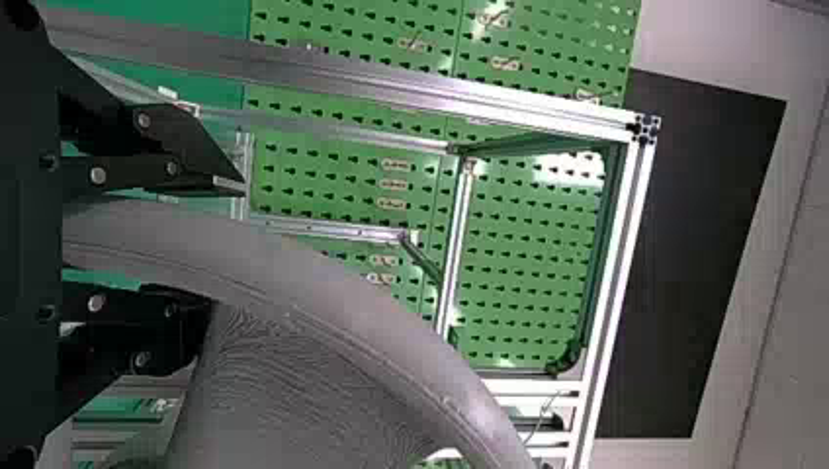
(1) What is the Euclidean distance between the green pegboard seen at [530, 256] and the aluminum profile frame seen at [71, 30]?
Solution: 111.6 centimetres
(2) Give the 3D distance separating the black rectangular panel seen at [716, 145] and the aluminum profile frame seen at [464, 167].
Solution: 114.4 centimetres
